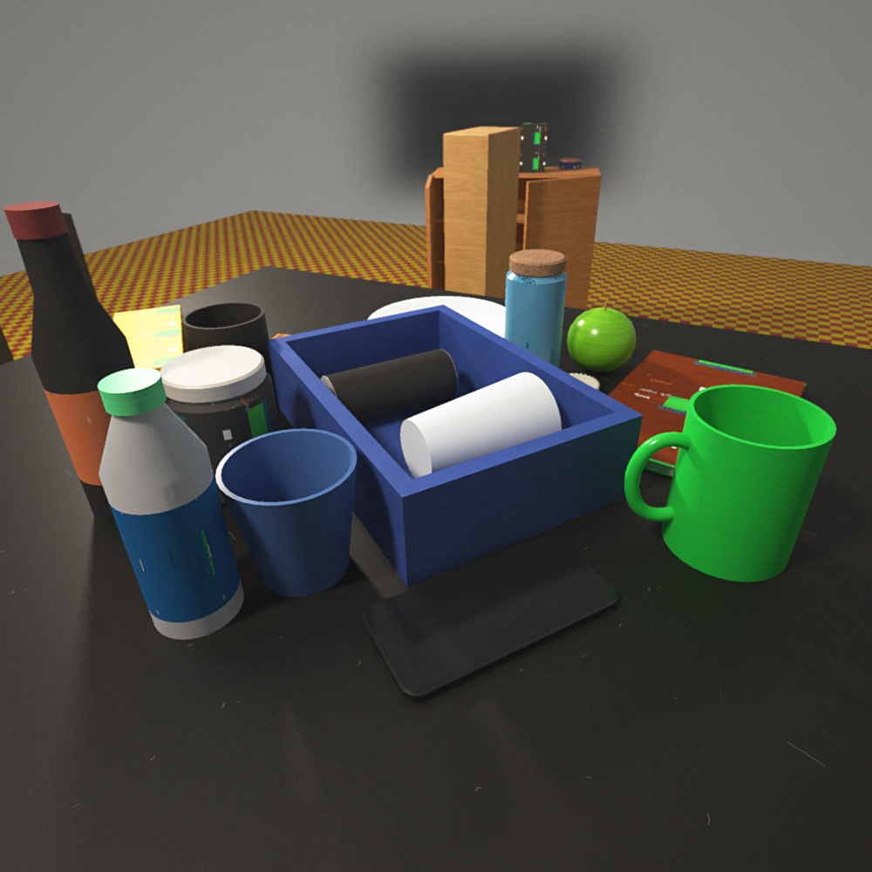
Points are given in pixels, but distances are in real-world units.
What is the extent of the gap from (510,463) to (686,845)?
220 millimetres

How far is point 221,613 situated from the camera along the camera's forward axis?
37.6 centimetres

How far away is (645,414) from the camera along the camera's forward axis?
0.58 m

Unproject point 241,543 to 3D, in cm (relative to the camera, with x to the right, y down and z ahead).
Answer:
(-14.4, 8.0, 44.9)

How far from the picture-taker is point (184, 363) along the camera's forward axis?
1.538 feet

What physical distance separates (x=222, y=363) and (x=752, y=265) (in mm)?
4501

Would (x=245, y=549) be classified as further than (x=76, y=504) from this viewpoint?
No

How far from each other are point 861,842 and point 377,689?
0.24 metres

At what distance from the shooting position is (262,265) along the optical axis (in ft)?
14.47

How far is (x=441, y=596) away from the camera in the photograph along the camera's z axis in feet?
1.27

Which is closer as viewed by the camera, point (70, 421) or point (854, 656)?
point (854, 656)

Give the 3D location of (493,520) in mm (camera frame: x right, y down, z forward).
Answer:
(40, 58, 420)

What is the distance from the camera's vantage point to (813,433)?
39.6 centimetres

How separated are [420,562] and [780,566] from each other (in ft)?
0.79

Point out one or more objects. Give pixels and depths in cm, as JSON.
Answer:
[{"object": "cup", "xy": [480, 424], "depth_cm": 46.6}, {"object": "jar", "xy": [536, 302], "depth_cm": 61.6}]

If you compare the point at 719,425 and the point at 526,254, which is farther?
the point at 526,254

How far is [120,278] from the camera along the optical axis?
4.19 meters

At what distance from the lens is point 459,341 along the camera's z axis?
0.64 metres
